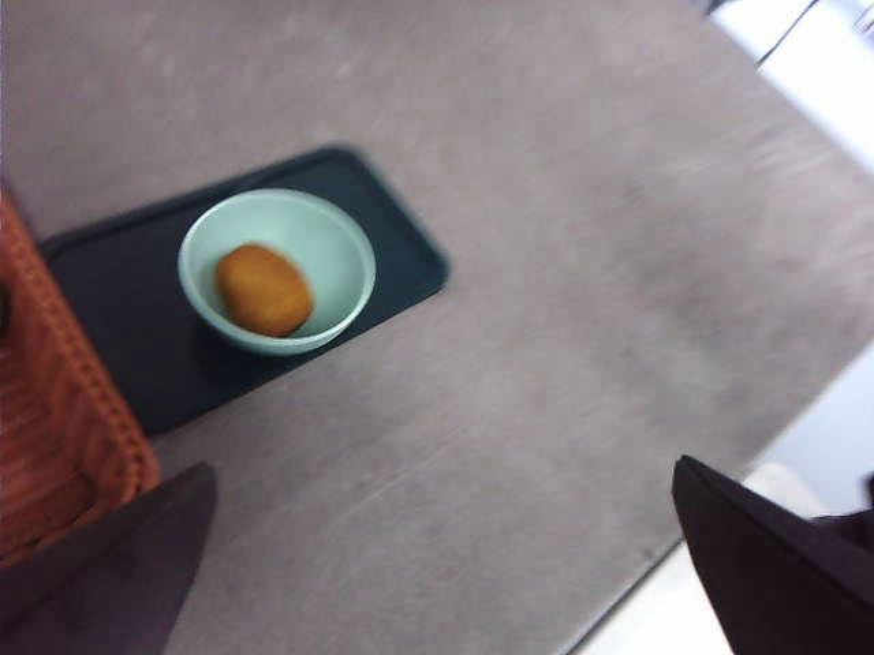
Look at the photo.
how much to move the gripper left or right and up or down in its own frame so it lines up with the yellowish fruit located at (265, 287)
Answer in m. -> The alignment correction needed for the yellowish fruit located at (265, 287) in the gripper's frame is 0.121 metres left and 0.047 metres down.
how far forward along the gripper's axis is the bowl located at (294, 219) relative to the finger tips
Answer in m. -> Looks like 0.348 metres.
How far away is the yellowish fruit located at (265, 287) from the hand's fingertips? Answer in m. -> The fingertips are 0.317 metres from the yellowish fruit located at (265, 287).
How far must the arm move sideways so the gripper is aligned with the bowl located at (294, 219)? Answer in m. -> About 0.113 metres left.
